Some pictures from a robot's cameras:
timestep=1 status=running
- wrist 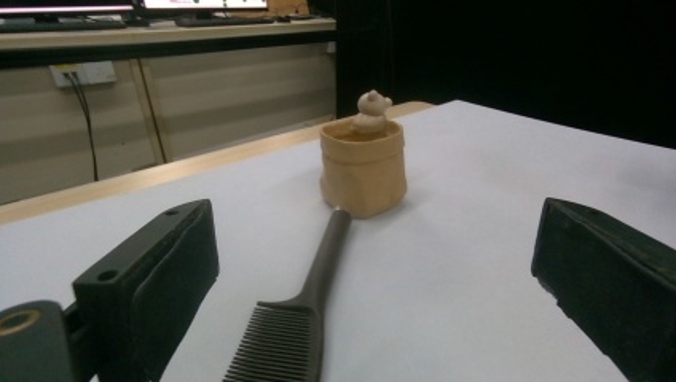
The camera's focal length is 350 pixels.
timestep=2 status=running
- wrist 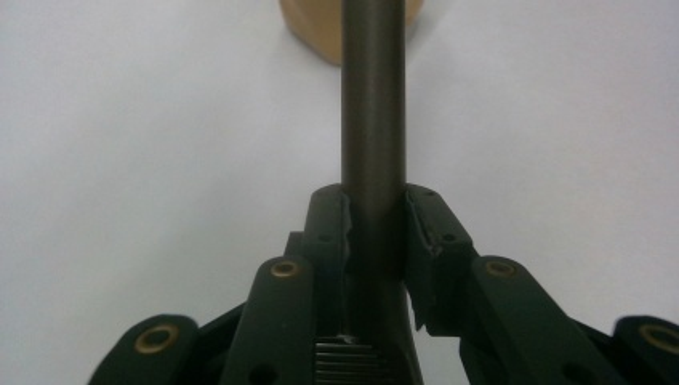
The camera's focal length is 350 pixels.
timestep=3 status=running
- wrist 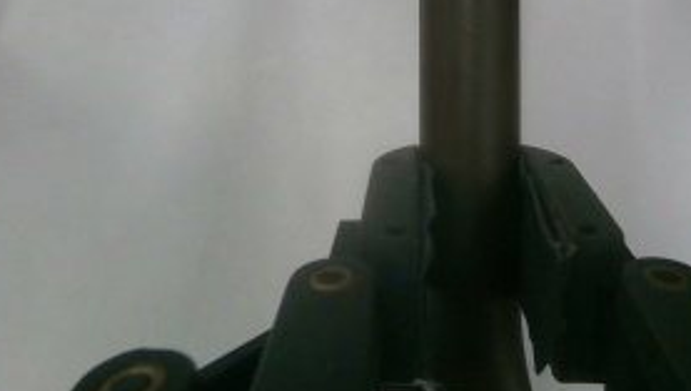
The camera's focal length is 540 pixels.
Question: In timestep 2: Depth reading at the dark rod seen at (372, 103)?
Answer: 3.0 inches

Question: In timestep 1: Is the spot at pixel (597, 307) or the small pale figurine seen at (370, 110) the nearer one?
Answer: the spot at pixel (597, 307)

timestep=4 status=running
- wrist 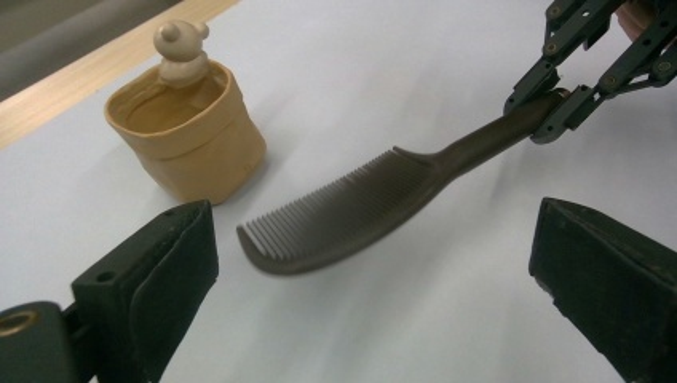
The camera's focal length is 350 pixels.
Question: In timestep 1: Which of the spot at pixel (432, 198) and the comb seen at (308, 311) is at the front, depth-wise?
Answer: the comb seen at (308, 311)

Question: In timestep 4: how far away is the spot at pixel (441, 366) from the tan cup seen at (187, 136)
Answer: 7.5 inches

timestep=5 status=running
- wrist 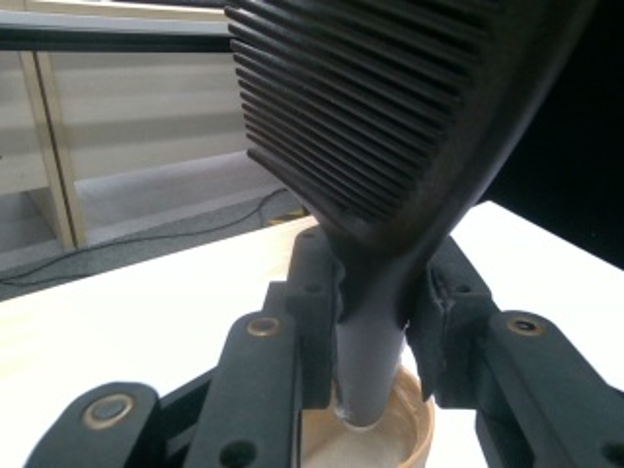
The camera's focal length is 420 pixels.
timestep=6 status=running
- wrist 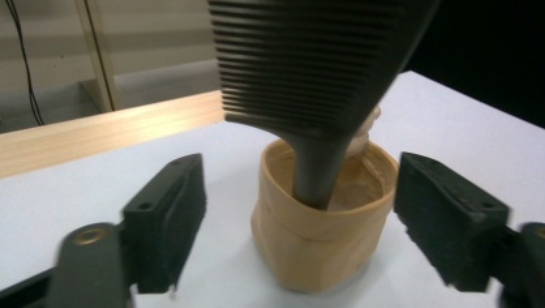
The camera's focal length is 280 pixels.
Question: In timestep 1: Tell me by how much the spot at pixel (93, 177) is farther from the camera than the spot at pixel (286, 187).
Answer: 35.1 inches

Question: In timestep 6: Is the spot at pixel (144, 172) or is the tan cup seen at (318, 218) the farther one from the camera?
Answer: the spot at pixel (144, 172)

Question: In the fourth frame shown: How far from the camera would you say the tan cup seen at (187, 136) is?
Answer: 7.7 inches

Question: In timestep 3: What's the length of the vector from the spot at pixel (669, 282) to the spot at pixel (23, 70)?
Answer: 8.4 inches

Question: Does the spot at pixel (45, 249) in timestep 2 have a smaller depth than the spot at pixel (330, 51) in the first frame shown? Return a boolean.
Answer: true

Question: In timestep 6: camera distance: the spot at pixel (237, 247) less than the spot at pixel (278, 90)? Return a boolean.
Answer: false

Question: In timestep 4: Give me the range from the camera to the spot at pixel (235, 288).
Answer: 8.5 inches

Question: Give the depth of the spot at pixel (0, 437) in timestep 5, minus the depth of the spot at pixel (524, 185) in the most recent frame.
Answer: -2.1 inches

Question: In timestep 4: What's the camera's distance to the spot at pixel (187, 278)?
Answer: 3.0 inches

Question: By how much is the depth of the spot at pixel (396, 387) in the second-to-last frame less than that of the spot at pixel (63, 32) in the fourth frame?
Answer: 45.9 inches

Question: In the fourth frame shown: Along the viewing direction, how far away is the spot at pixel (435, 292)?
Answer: 8.4 inches

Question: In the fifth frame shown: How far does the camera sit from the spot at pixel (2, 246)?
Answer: 55.3 inches

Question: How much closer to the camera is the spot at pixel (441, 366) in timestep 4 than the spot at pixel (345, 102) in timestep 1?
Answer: 52.1 inches

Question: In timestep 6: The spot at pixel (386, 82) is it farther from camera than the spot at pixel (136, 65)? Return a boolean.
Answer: false

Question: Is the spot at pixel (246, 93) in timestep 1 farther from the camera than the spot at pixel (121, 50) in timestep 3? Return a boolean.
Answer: true

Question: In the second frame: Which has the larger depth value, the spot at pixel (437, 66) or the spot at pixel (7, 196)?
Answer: the spot at pixel (437, 66)

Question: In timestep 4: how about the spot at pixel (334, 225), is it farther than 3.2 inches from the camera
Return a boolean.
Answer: true

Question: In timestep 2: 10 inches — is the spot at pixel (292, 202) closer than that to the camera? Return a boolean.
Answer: true

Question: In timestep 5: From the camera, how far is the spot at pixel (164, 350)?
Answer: 11.6 inches

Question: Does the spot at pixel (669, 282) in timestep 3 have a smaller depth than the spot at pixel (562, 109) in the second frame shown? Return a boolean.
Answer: true

